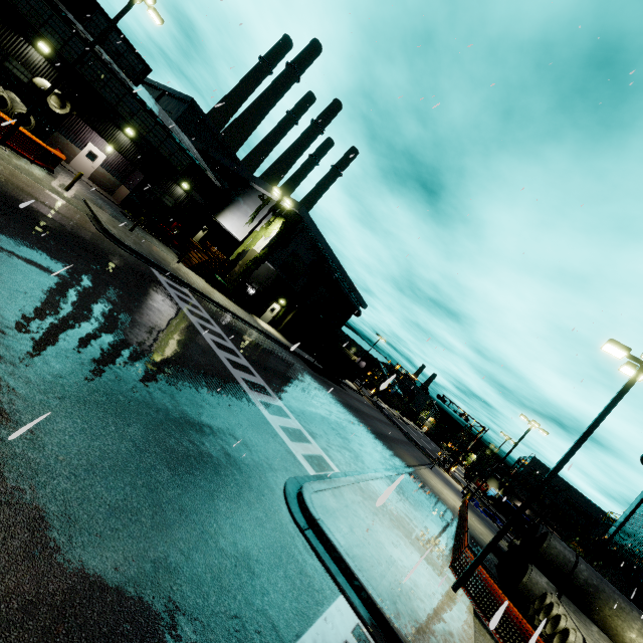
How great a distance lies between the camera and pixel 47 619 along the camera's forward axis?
3.01 m

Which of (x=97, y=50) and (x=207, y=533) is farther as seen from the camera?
(x=97, y=50)

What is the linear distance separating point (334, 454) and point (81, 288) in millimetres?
11297

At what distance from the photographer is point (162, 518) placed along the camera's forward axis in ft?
15.9

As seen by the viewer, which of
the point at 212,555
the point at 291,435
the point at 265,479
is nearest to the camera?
the point at 212,555

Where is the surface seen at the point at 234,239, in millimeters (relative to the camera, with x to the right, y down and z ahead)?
(-10128, -9543, 37469)

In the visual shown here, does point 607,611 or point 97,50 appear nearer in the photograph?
point 607,611

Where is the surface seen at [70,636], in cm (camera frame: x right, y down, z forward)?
(-236, 297, 303)

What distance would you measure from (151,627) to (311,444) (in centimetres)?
980

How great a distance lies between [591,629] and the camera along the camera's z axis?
1344 centimetres

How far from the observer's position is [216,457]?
7.28 meters

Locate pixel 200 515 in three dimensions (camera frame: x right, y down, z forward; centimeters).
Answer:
(-206, 331, 547)

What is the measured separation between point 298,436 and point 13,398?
9472 mm

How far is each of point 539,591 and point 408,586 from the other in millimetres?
10687

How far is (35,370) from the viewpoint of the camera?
5.45 meters

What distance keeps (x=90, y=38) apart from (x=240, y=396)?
93.4 feet

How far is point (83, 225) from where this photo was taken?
15.1 m

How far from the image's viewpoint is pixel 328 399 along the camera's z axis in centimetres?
2564

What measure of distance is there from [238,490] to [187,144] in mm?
35764

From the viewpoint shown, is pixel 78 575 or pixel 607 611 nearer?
pixel 78 575

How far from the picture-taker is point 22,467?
398 cm

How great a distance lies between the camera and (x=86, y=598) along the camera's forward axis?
11.0ft

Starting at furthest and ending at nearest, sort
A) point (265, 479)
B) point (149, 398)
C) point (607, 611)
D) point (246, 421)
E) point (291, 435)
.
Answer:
point (607, 611), point (291, 435), point (246, 421), point (265, 479), point (149, 398)
